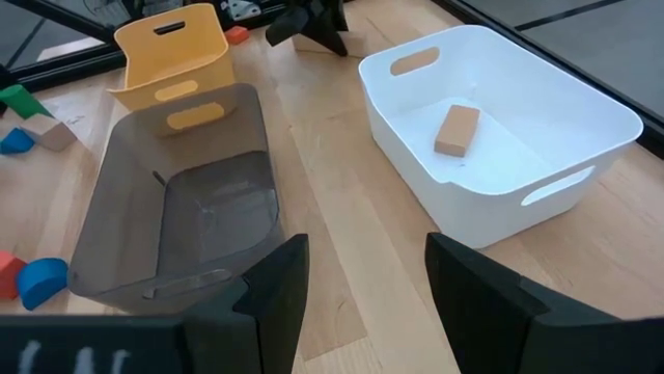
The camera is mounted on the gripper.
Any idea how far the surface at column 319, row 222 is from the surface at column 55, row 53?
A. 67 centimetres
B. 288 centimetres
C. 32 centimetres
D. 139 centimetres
A
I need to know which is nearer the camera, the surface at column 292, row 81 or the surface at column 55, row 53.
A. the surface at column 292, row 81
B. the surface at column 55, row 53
A
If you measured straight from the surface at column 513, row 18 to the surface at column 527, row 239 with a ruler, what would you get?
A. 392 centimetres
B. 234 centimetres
B
